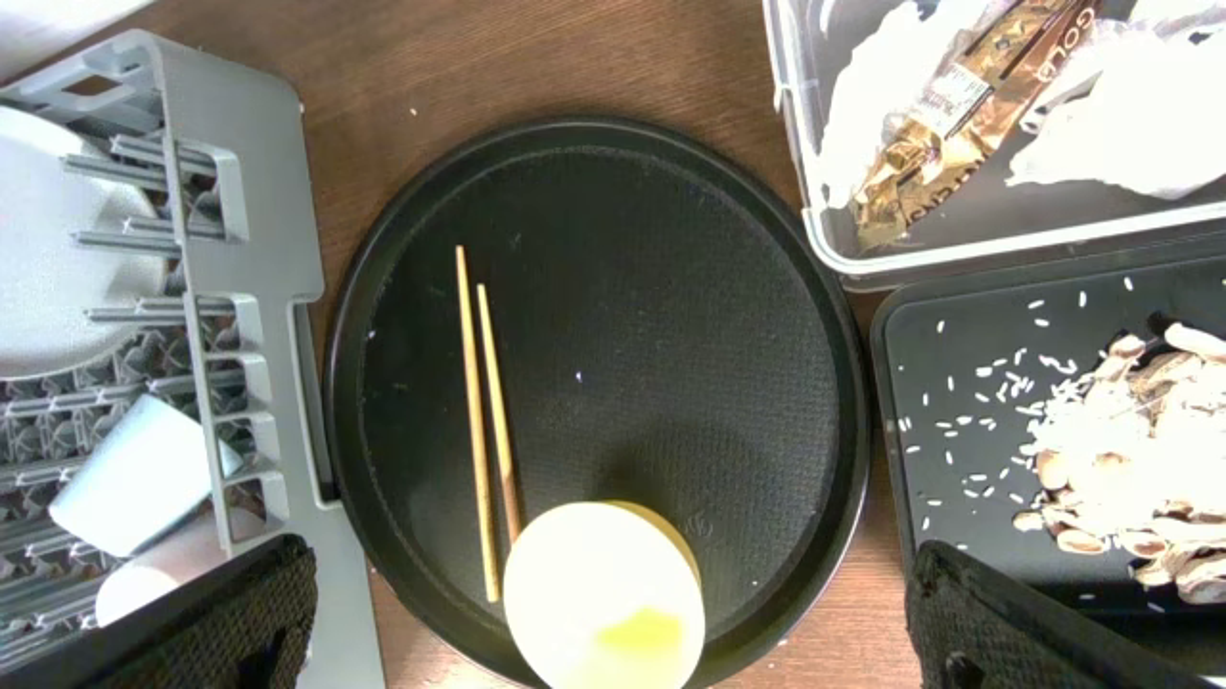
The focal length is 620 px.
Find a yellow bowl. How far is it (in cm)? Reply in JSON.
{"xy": [602, 584], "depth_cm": 36.4}
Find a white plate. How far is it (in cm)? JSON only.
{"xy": [62, 278], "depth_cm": 44.5}
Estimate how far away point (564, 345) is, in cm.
39.8
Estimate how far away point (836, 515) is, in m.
0.339
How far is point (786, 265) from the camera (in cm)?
34.7
